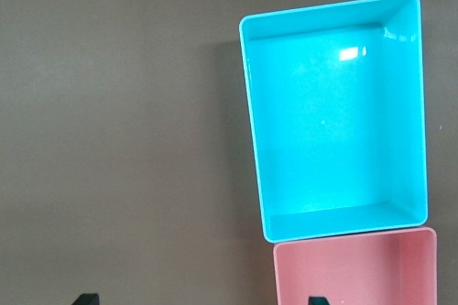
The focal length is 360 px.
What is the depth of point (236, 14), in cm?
56.4
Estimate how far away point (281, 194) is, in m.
0.610
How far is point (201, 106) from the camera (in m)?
0.590
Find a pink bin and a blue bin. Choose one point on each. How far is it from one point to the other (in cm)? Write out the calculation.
Pink bin: at (376, 277), depth: about 63.0 cm
Blue bin: at (334, 73), depth: about 57.5 cm
Difference across the image: about 35.9 cm
Depth difference = 63.0 - 57.5 = 5.5 cm
Total distance = sqrt(difference across the image^2 + depth difference^2) = sqrt(35.9^2 + 5.5^2) = 36.3 cm
